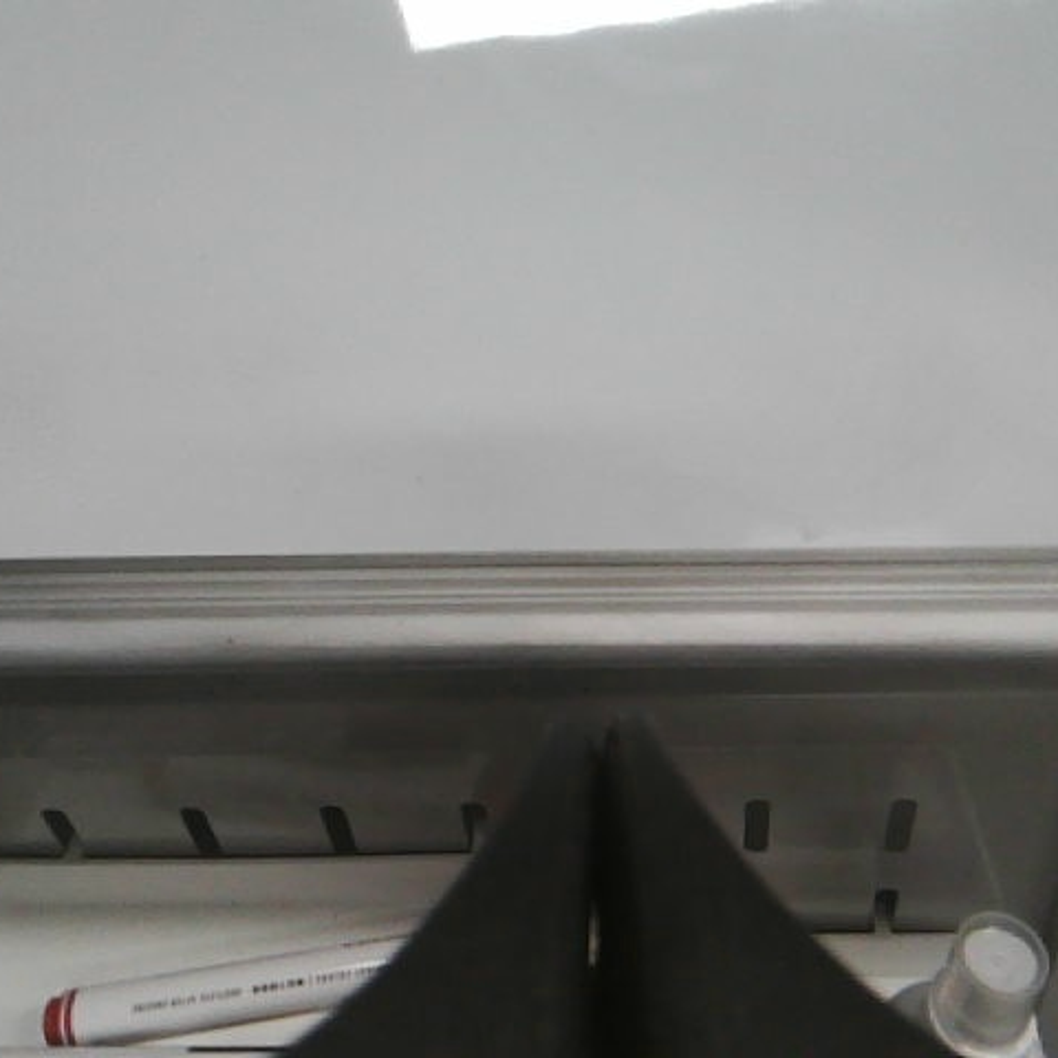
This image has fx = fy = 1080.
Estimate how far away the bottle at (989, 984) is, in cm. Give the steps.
Real span ~ 2.3 cm
Edges: (935, 975), (1040, 994)
Span in pixels = sqrt((1040 - 935)**2 + (994 - 975)**2) = 107 px
Distance = focal length * real span / span in pixels = 1080 * 2.3 / 107 = 23.2 cm
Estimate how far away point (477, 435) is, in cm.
20.6
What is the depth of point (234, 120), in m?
0.207
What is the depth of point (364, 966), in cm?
30.2
